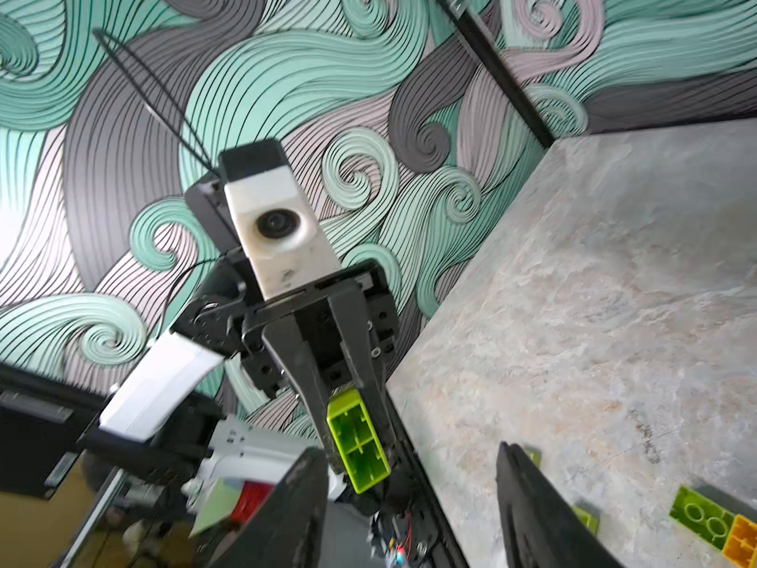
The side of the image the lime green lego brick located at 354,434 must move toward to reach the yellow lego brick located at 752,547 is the right.
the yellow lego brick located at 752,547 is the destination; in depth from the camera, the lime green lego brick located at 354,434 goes farther
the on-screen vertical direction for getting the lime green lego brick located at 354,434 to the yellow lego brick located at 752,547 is down
